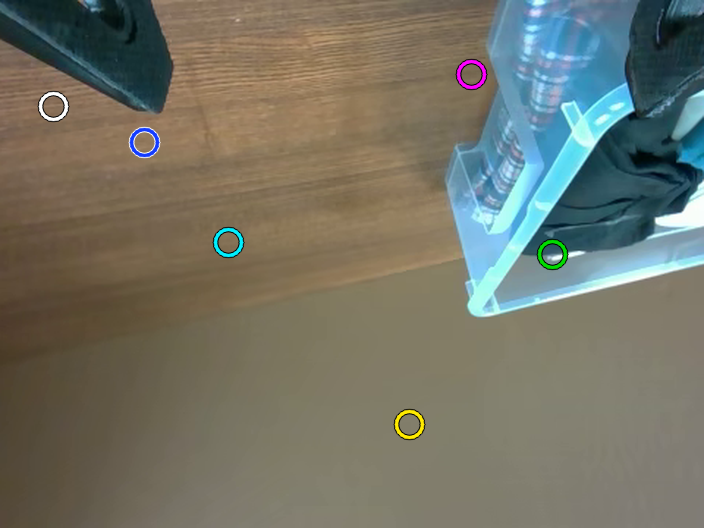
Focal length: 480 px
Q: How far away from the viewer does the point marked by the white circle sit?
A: 11.8 in.
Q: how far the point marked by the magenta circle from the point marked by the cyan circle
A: Around 10.8 in.
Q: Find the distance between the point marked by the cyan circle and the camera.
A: Maybe 18.8 in.
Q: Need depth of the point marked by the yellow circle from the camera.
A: The point marked by the yellow circle sits about 21.1 in away.
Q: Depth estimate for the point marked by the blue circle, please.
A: Close to 13.4 in.
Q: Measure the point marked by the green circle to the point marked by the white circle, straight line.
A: Looks like 15.2 in.
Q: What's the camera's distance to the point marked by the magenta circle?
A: Somewhere near 13.8 in.
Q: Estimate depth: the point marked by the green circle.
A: Depth: 16.3 in.
